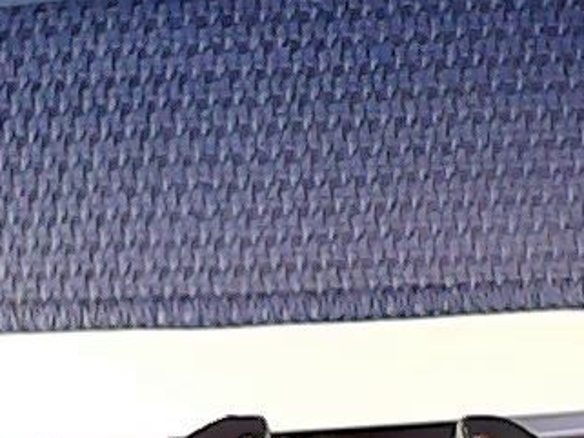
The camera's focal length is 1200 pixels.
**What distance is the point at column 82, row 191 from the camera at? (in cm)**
28.3 cm

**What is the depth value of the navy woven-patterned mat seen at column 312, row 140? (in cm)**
27.6 cm

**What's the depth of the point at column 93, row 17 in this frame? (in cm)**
28.0 cm

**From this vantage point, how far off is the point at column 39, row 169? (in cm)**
28.4 cm

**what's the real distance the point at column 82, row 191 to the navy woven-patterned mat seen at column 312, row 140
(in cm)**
5.5 cm

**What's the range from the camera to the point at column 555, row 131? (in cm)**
27.1 cm

